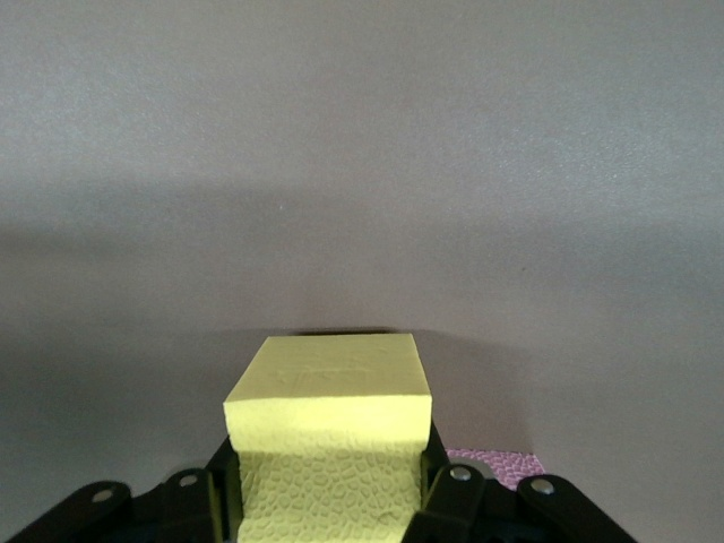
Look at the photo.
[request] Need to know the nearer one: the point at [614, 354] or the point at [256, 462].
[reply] point at [256, 462]
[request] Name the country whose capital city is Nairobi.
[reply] Nairobi is the capital of Kenya.
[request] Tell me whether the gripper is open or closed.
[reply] The gripper is closed around the yellow block.
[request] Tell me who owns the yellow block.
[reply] Can't tell from the photo.
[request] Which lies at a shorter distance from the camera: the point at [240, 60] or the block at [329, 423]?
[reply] block at [329, 423]
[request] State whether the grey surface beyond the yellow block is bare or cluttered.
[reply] It is bare.
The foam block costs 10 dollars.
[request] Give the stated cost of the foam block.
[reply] 10 dollars
